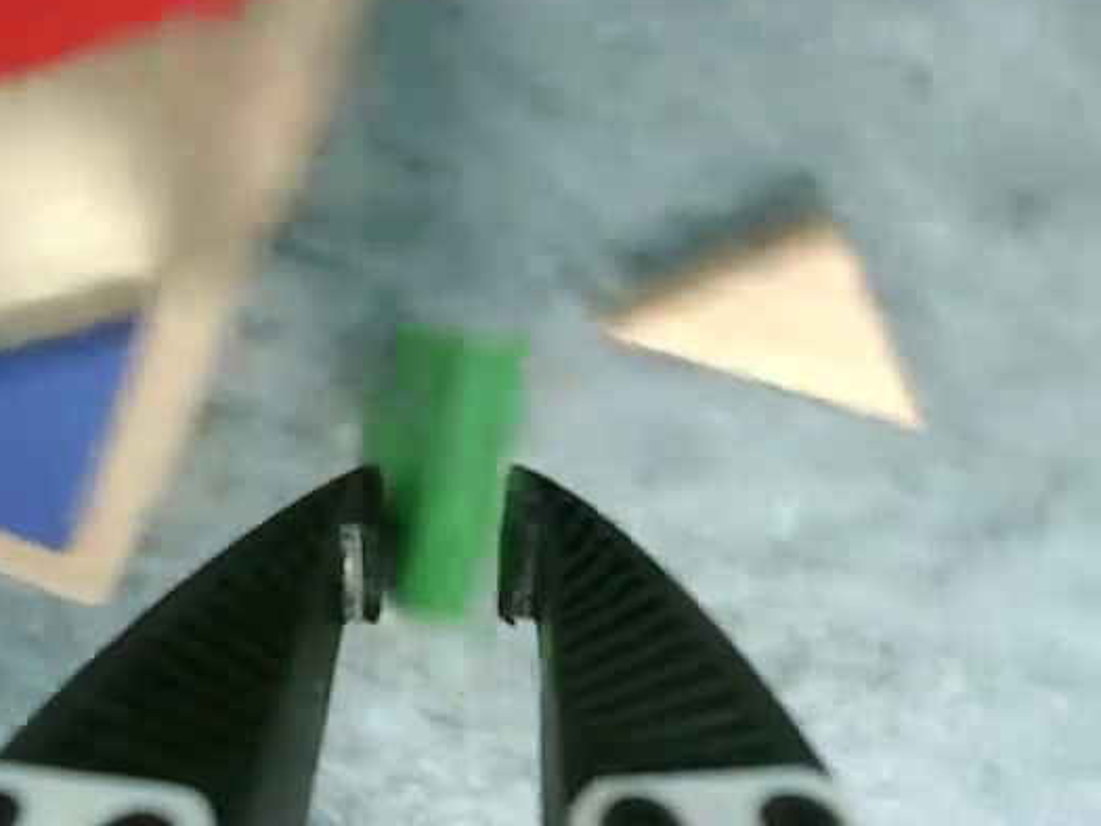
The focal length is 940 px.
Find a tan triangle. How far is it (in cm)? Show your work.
Location: (774, 325)
Opposite edges: (759, 380), (805, 223)
Size in the image = sqrt((805 - 759)^2 + (380 - 223)^2) = 164 px
Actual size ≈ 2.3 cm
Depth = focal length * actual size / size in the image = 940 * 2.3 / 164 = 13.2 cm
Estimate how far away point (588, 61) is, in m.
0.119
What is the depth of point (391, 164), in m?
0.127
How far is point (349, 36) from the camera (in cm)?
11.9
